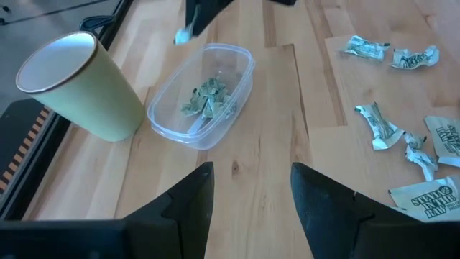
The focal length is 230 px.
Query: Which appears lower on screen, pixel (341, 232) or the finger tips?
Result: pixel (341, 232)
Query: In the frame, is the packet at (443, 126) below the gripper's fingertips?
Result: no
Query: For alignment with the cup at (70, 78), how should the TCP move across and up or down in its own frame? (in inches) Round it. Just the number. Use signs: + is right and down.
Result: -7, -1
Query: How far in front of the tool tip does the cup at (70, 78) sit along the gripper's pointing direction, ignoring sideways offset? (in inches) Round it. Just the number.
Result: 5
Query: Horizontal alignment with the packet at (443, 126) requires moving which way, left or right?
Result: right
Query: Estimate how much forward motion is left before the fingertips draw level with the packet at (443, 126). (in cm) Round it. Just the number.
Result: 12
